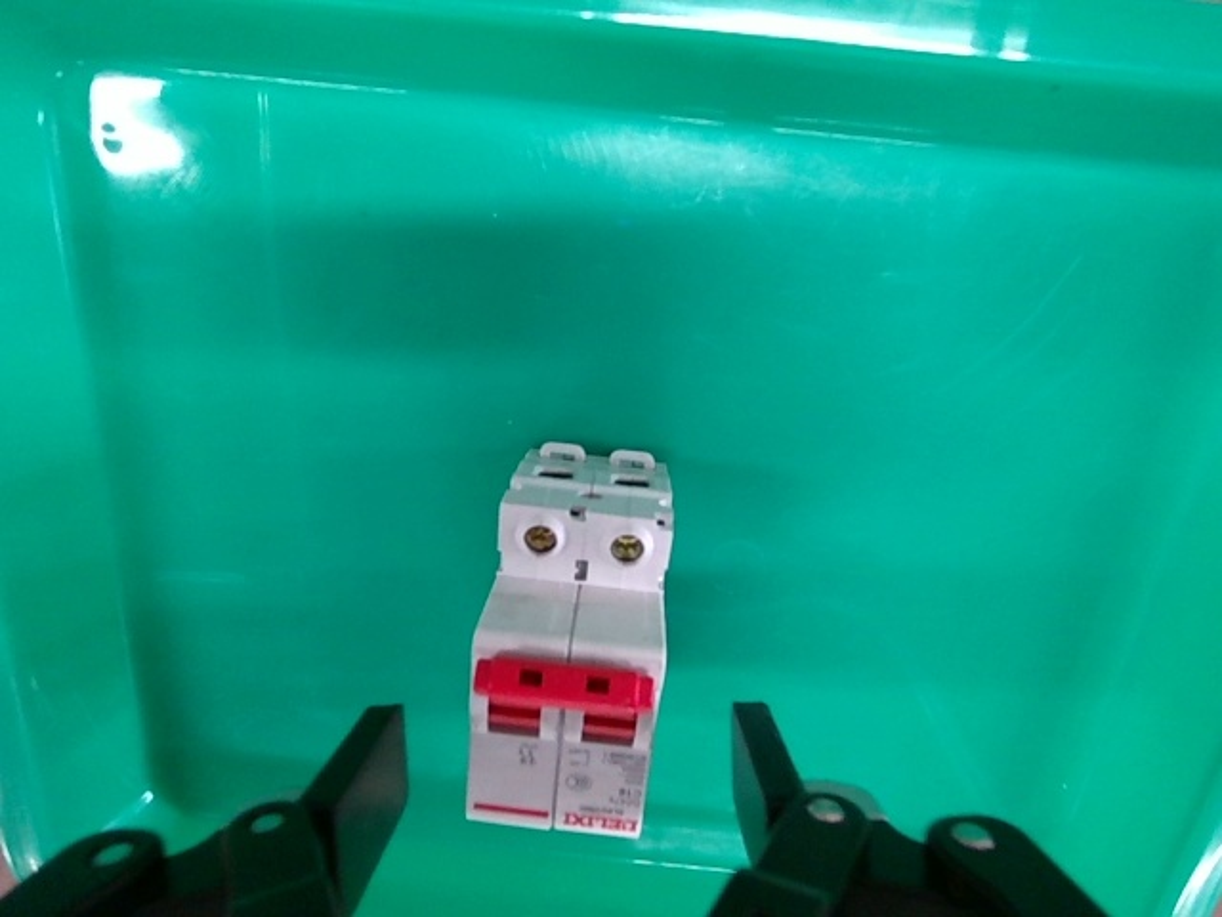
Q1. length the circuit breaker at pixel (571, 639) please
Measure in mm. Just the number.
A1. 83

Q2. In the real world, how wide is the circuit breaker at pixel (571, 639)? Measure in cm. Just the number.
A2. 3.5

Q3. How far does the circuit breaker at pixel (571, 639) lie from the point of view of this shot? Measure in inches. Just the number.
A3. 5.4

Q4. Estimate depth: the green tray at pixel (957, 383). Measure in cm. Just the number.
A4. 17.9

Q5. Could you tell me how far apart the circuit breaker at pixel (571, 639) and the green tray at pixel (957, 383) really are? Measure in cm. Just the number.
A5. 11.3

